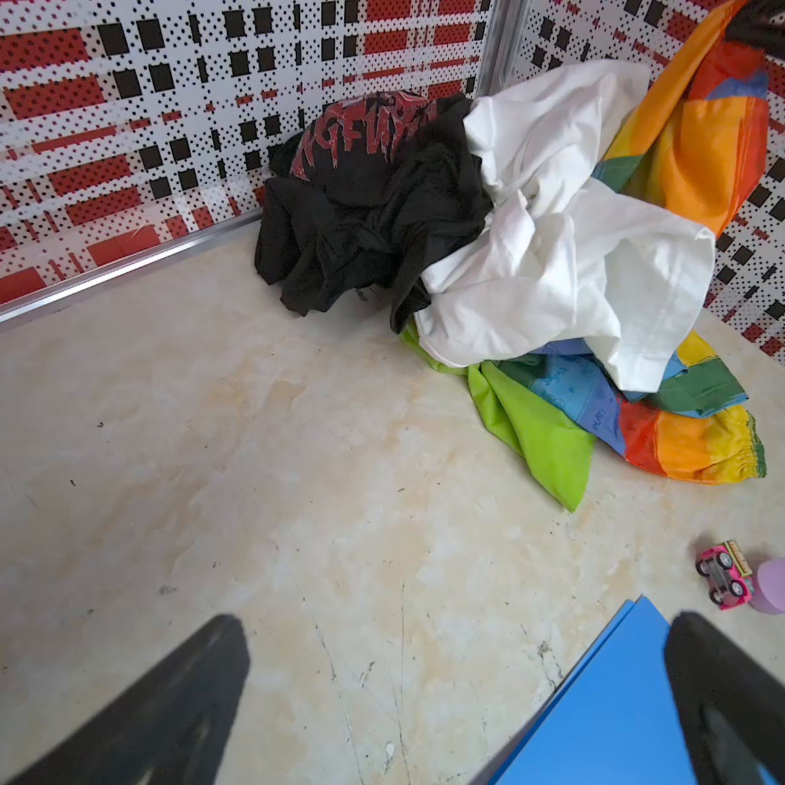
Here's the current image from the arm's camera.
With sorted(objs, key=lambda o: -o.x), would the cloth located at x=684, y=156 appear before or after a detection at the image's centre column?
before
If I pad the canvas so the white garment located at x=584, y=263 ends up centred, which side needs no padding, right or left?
left
